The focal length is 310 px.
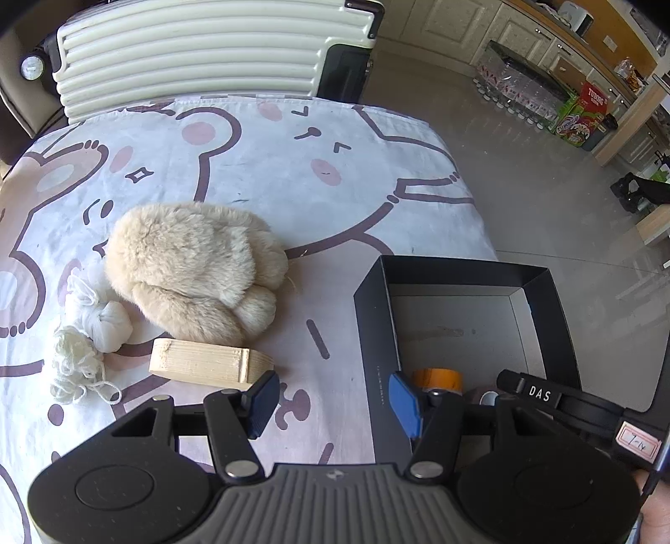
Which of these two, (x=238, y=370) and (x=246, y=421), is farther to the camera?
(x=238, y=370)

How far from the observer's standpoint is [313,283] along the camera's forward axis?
278 millimetres

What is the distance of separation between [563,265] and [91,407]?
94.3 cm

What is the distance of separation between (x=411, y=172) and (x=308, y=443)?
0.34 meters

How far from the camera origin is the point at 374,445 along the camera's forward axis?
0.22 metres

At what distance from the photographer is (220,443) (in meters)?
0.07

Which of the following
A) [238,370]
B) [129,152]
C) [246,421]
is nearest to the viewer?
[246,421]

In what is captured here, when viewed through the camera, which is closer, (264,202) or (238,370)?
(238,370)

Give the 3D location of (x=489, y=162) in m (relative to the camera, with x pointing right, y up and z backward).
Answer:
(0.443, 0.412, -0.745)

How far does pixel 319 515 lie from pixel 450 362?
25.5cm

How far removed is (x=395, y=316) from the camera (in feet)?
0.92

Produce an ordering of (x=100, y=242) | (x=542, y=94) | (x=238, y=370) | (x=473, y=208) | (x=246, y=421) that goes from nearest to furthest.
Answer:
(x=246, y=421)
(x=238, y=370)
(x=100, y=242)
(x=473, y=208)
(x=542, y=94)

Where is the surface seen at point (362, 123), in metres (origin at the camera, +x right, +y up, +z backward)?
(0.040, 0.259, -0.388)

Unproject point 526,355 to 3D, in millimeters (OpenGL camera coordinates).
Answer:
(214, -54, -298)

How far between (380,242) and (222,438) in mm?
270

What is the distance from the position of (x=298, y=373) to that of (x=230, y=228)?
123mm

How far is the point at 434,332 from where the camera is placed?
0.28 meters

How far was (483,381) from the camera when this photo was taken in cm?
27.7

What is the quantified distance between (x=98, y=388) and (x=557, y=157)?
1528 millimetres

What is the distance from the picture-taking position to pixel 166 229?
192 mm

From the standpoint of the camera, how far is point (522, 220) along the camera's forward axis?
672 millimetres

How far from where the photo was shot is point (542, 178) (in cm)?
81.1
